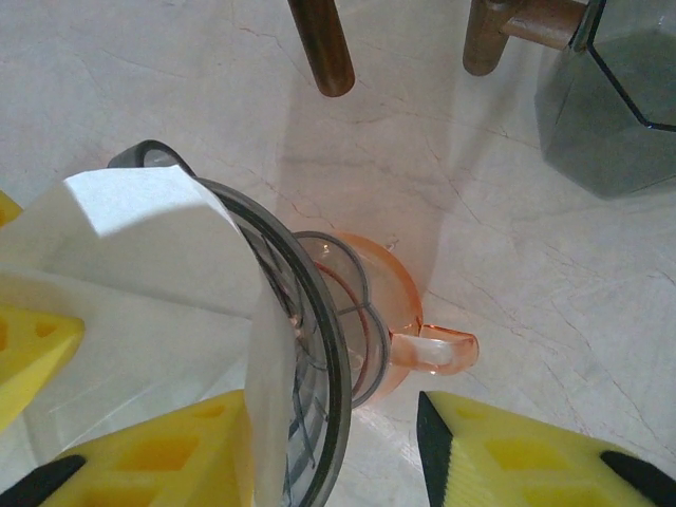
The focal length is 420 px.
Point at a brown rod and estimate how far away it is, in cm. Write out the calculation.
Pixel: (315, 16)
Endpoints: (306, 50), (344, 38)
Size in the image = sqrt((344 - 306)^2 + (50 - 38)^2) = 40 px
Actual size ≈ 2.0 cm
Depth = focal length * actual size / size in the image = 420 * 2.0 / 40 = 21.0 cm
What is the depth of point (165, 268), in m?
0.131
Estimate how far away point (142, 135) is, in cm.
31.3
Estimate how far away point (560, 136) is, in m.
0.204
